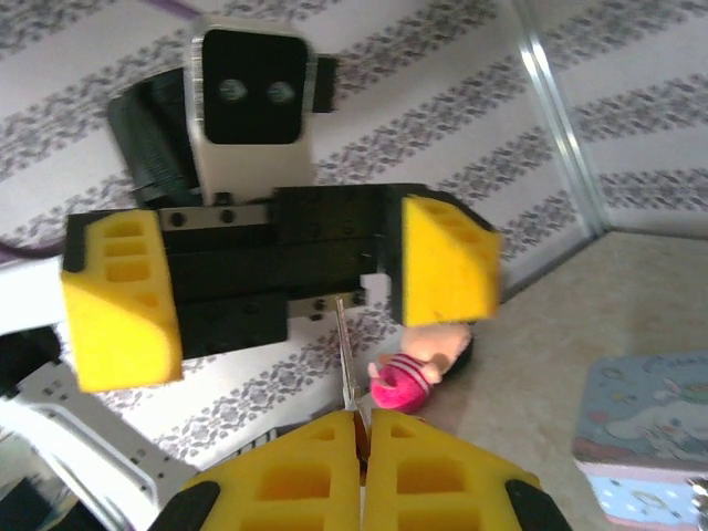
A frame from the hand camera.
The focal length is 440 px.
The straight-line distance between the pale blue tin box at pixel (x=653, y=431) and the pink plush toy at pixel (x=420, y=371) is 31.0 cm.
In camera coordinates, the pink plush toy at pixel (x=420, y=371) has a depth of 61.2 cm.
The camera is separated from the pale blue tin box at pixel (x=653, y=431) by 33.5 cm.
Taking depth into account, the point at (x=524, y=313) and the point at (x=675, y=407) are 37.3 cm apart.
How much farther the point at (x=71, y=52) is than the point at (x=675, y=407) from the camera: 27.8 cm.
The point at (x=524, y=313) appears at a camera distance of 71.4 cm.
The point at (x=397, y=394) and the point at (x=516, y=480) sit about 55.8 cm from each other.
